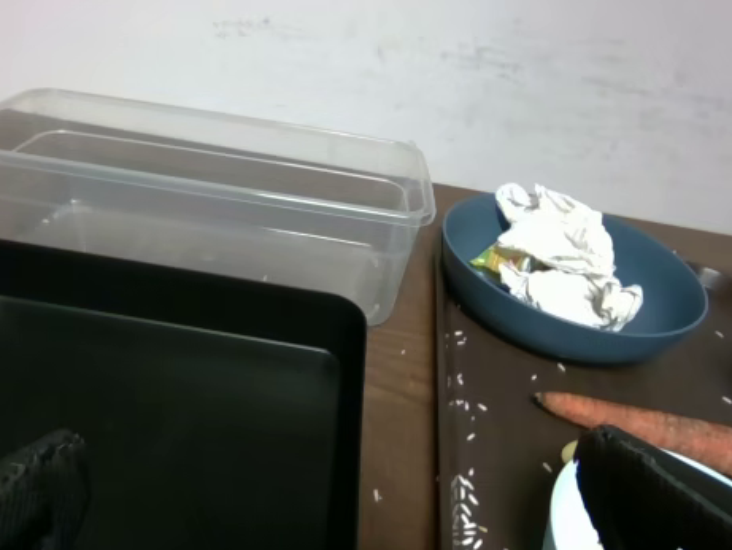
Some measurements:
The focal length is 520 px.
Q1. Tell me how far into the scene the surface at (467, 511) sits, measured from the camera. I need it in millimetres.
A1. 266 mm

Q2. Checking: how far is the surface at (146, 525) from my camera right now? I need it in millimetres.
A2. 228 mm

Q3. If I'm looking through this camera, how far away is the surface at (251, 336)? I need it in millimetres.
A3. 337 mm

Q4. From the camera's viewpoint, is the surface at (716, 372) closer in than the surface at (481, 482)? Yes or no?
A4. No

